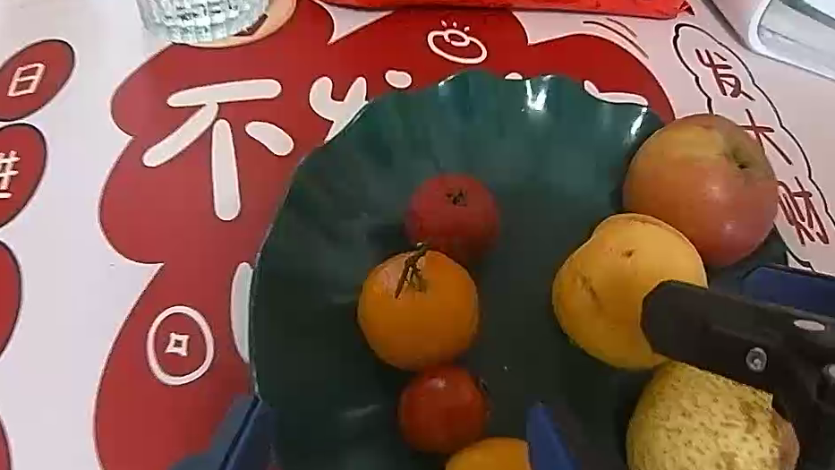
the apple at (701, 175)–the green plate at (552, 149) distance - 72mm
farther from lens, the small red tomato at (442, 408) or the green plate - the green plate
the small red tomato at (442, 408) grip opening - 28mm
